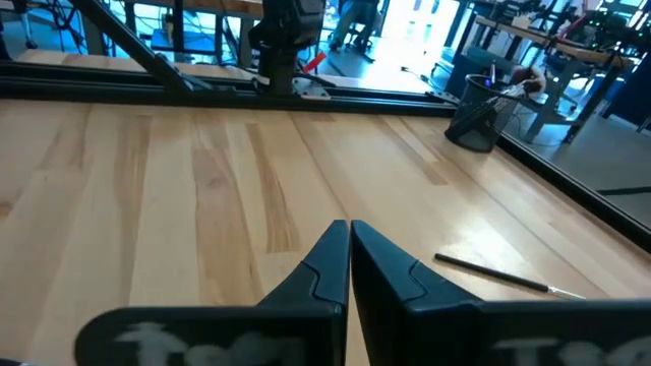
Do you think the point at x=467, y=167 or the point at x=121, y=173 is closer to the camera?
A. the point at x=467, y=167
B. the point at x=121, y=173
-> B
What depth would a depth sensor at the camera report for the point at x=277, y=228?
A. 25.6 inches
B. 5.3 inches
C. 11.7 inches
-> C
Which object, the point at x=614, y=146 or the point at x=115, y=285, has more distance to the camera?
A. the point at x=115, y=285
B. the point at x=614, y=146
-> B
